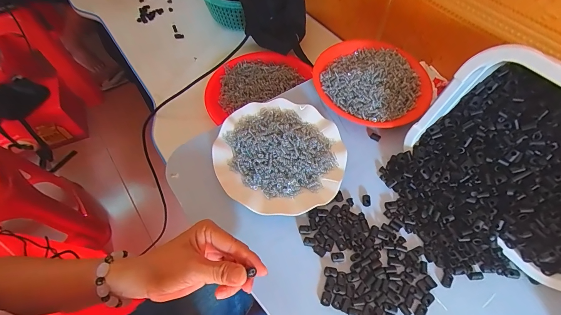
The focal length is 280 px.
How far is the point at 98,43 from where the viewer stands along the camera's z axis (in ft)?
3.736

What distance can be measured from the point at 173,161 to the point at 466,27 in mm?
506

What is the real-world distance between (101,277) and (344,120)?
370 mm

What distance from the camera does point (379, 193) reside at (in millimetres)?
401

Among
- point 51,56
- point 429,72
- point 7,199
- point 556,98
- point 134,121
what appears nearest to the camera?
point 556,98

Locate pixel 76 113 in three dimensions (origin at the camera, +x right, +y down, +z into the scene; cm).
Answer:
(-91.0, -19.6, 126.5)

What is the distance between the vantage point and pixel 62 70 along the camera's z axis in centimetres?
114.3

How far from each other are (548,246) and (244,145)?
0.381 metres

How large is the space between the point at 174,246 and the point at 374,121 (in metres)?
0.325

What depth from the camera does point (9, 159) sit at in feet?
2.757

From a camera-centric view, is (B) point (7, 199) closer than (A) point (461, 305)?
No

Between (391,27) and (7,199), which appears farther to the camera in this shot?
(7,199)

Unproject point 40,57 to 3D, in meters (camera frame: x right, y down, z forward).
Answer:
(-1.059, -0.442, 1.253)

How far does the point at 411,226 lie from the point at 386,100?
19.7cm

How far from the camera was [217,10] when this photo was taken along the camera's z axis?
605 millimetres

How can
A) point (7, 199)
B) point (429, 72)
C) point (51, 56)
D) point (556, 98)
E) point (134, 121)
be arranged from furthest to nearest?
1. point (134, 121)
2. point (51, 56)
3. point (7, 199)
4. point (429, 72)
5. point (556, 98)

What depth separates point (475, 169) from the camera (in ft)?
1.175

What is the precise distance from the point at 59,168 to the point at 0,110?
0.878 feet

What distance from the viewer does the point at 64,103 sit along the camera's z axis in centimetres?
123.9

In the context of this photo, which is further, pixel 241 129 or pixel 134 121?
pixel 134 121

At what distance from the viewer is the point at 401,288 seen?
0.334m

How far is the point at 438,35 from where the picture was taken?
49.6 centimetres

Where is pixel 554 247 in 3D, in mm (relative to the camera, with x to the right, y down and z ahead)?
(304, 101, 315)
